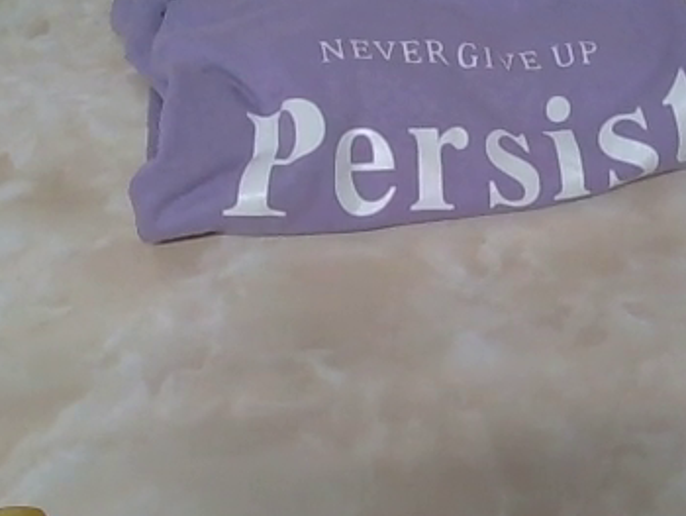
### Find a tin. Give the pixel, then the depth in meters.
Tin not found

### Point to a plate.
No plate visible

### Between point x=77, y=173 and point x=639, y=360, what's the distance, in meters? Leave out the unit.
0.237

